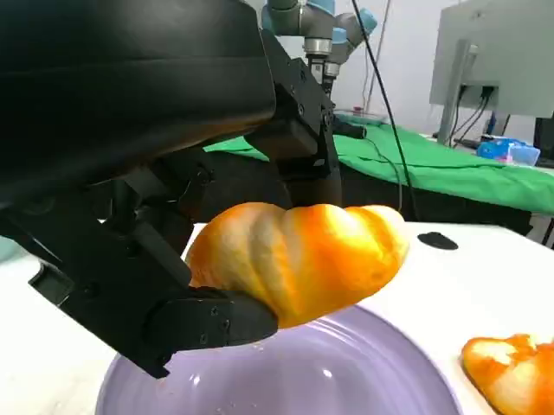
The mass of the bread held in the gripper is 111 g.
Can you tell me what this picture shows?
A black robotic gripper holds a golden-brown piece of bread above a purple plate on a white table, with another piece of bread to the right and a green cloth and robot arm in the background.
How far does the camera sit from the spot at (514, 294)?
Approx. 37.9 cm
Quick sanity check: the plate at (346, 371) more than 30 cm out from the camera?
No
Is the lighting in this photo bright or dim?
The scene is brightly lit, with the white surfaces looking nearly washed out.
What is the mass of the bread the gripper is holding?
The bread held in the gripper has a mass of 111 g.
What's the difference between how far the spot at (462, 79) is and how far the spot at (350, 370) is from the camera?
Approx. 86.3 cm
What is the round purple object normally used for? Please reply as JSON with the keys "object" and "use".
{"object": "purple plate", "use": "holding or serving food"}
